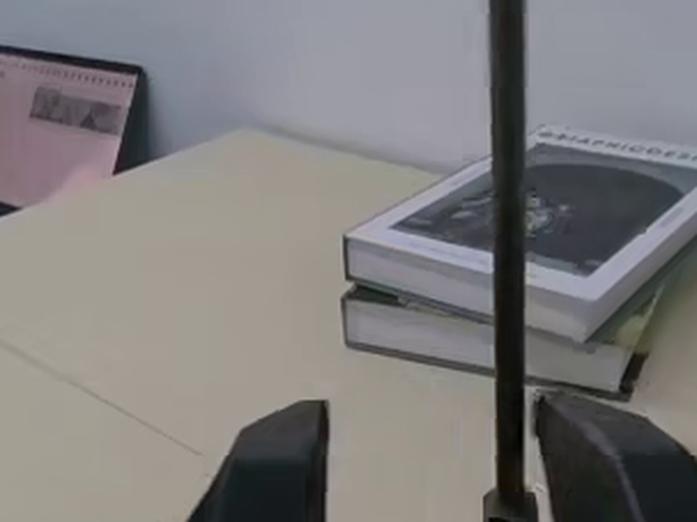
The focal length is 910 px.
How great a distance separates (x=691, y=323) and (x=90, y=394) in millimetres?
350

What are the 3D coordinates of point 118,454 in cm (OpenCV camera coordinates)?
(-11.6, 9.7, 44.8)

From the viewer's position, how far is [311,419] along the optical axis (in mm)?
89

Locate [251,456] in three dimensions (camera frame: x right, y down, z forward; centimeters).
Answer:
(-0.9, 1.8, 8.0)

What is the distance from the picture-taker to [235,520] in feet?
0.236

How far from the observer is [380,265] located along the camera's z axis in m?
0.513

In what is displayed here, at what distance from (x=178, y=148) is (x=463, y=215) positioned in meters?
0.546

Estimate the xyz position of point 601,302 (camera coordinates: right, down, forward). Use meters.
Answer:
(0.123, 0.021, 0.442)

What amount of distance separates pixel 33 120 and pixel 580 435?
1.105 metres

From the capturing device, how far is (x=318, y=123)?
0.861 m

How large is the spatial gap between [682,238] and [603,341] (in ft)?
0.339

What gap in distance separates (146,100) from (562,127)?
20.16 inches

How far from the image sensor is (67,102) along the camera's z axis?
3.499ft

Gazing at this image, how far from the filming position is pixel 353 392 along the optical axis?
48.6 centimetres

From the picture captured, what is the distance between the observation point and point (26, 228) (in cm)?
72.3

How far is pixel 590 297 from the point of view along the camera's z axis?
1.437ft

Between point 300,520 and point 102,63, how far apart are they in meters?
1.031

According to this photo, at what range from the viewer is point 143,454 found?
44.6 centimetres
